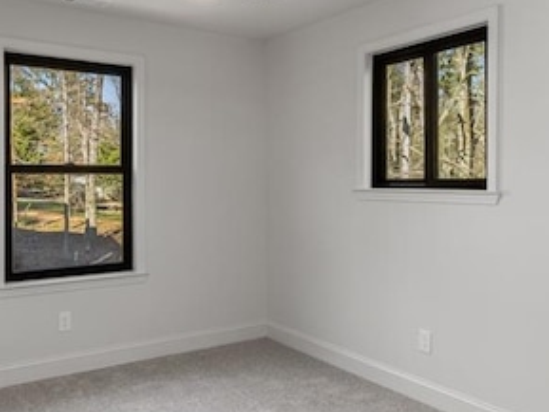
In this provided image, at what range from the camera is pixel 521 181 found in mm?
3033

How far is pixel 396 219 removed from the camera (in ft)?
12.2

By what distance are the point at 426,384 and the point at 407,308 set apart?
0.43m

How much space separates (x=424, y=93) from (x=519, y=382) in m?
1.64

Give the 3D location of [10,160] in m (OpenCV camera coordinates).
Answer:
(-1.66, -0.29, 3.76)

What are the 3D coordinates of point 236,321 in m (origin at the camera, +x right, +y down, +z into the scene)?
(-0.30, 0.88, 4.72)

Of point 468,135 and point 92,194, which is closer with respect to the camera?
point 468,135

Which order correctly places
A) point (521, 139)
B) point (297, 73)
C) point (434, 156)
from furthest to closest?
point (297, 73), point (434, 156), point (521, 139)

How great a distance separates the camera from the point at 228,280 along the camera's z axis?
4671 millimetres

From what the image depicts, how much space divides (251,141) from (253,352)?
5.17 ft

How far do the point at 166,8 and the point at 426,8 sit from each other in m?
1.61

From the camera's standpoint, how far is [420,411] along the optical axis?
11.2 ft

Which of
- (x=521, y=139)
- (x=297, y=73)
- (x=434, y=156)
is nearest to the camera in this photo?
(x=521, y=139)

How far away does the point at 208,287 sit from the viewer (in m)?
4.56

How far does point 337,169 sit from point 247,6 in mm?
1216

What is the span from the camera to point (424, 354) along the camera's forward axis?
11.7 ft

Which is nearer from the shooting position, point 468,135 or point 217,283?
point 468,135

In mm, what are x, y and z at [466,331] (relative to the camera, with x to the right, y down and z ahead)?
(1006, 657, 3329)

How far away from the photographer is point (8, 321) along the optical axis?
3700 millimetres

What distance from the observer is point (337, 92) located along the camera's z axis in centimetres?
411

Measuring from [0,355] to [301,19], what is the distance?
2.91 meters

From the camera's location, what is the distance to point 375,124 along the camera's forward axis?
13.0 feet

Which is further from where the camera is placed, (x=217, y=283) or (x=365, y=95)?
(x=217, y=283)
